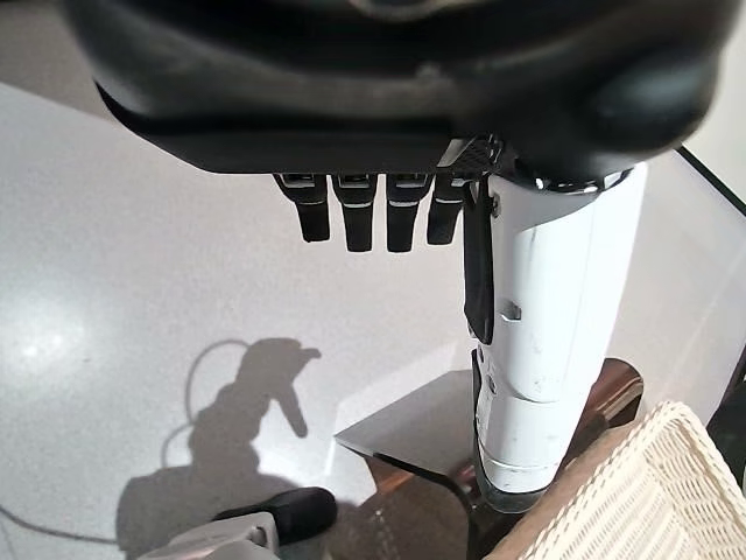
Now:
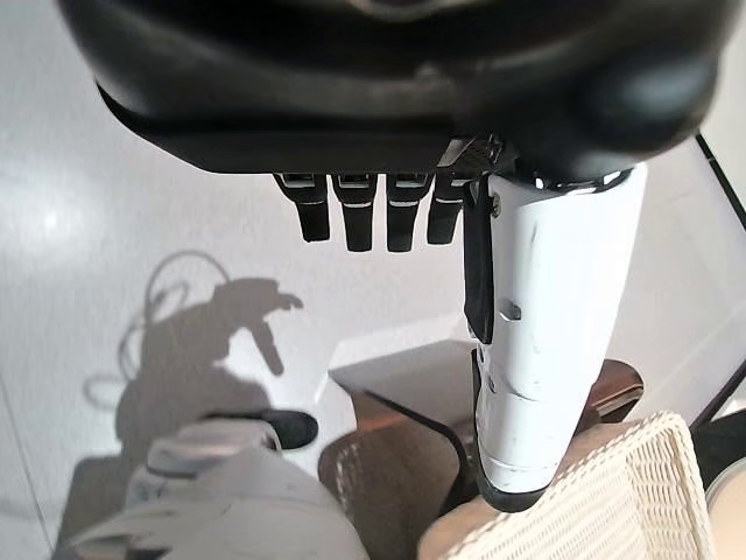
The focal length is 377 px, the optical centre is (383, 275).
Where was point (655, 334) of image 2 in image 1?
[658, 315]
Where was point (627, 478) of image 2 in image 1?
[654, 480]
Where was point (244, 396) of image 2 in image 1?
[254, 483]
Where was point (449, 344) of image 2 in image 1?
[451, 375]
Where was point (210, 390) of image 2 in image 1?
[216, 487]
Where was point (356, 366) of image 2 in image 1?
[361, 424]
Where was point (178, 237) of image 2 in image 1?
[158, 338]
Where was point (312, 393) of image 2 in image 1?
[323, 464]
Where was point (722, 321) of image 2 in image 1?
[721, 285]
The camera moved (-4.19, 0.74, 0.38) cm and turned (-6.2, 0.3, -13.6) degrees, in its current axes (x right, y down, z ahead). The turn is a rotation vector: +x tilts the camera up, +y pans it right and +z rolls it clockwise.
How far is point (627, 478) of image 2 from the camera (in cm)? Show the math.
Match in image 1: (654, 480)
Lens distortion: small
Without the rotation = (654, 480) rotated by (6.2, -0.3, 13.6) degrees = (588, 483)
Disparity in x = 588 - 627 = -39 px
Pixels from centre = 588 - 383 = 205 px
Depth = (focal length * move right - pixels from centre * move ahead) / disparity = (377 * (-4.19) - 205 * 0.38) / (-39) = (-1579.63 - 77.9) / (-39) = -1657.53 / (-39) = 42.5 cm
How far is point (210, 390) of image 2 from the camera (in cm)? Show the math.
Match in image 1: (216, 487)
Lens distortion: small
Without the rotation = (216, 487) rotated by (6.2, -0.3, 13.6) degrees = (183, 395)
Disparity in x = 183 - 210 = -27 px
Pixels from centre = 183 - 383 = -200 px
Depth = (focal length * move right - pixels from centre * move ahead) / disparity = (377 * (-4.19) - (-200) * 0.38) / (-27) = (-1579.63 - (-76)) / (-27) = -1503.63 / (-27) = 55.7 cm
